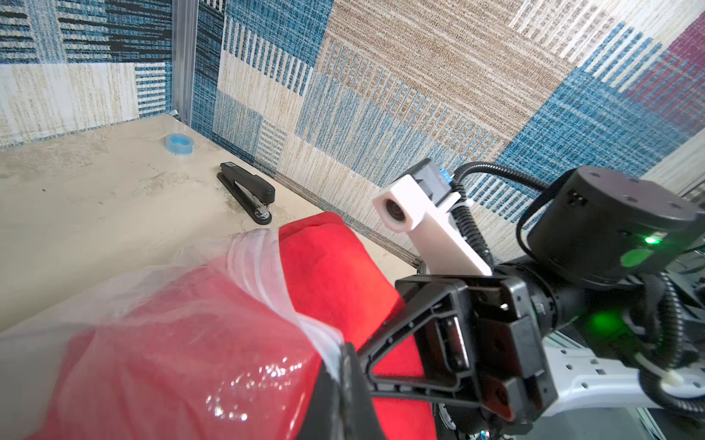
<question>Taking the point at column 528, row 57 as the closer one, how much farther is the point at column 199, row 86? I need it in mm. Return JSON.</question>
<answer>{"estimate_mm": 235}</answer>
<question>What distance separates the point at column 595, row 260 from the camera? I need it in mm. Return JSON.</question>
<answer>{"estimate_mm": 156}</answer>
<question>how far is the point at column 484, row 129 from the point at column 595, row 260 in real life
I need it in mm. Return JSON.</question>
<answer>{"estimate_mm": 370}</answer>
<question>Which one is more distant from the lens: the point at column 229, row 70 or the point at column 493, row 380? Return JSON.</question>
<answer>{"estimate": "point at column 229, row 70"}</answer>
